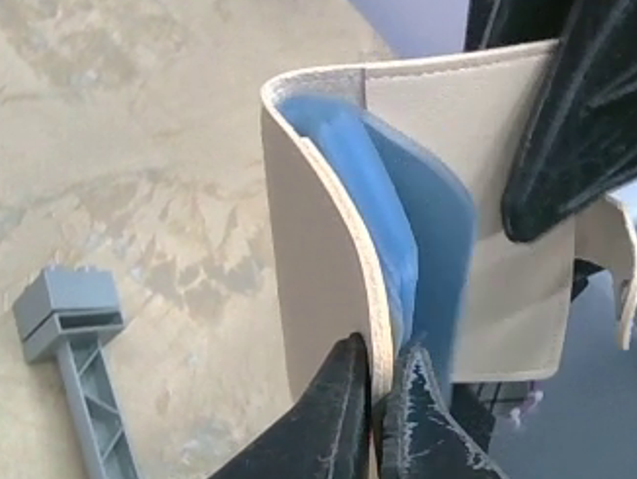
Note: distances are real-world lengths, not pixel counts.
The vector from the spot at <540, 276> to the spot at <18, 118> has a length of 31.4 centimetres.
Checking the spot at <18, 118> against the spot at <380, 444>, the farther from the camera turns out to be the spot at <18, 118>.
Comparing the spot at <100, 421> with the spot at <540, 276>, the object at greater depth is the spot at <100, 421>.
